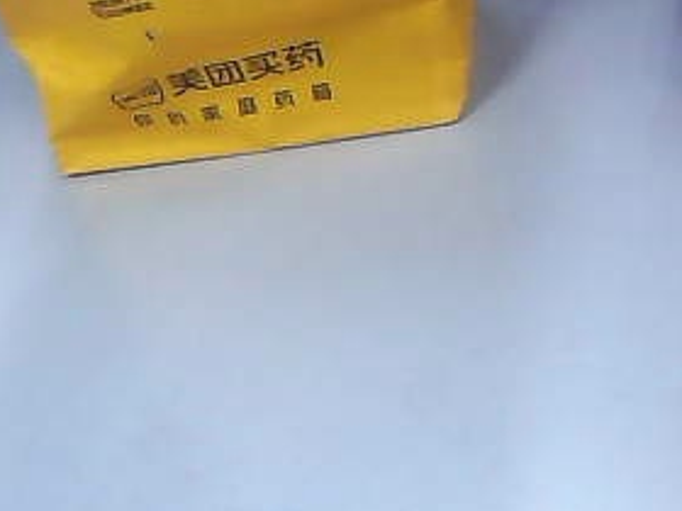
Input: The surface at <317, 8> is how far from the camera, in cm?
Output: 34.9 centimeters
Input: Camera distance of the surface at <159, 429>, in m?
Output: 0.296 meters
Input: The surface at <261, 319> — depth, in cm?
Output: 32.3 centimeters
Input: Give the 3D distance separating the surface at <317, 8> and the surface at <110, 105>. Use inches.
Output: 3.3 inches
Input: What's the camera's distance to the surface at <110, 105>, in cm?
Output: 38.2 centimeters
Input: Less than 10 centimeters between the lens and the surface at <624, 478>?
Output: nope
